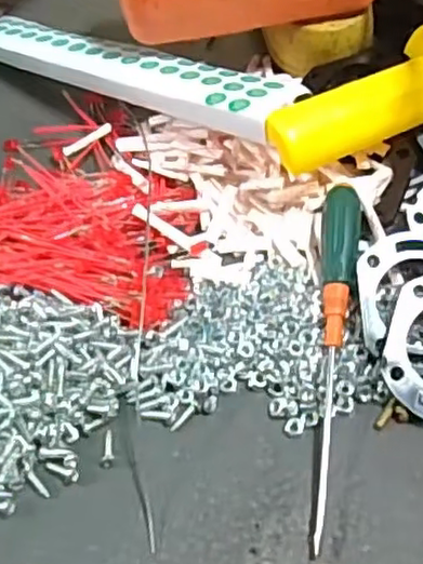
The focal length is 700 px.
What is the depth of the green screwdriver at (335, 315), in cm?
28.1
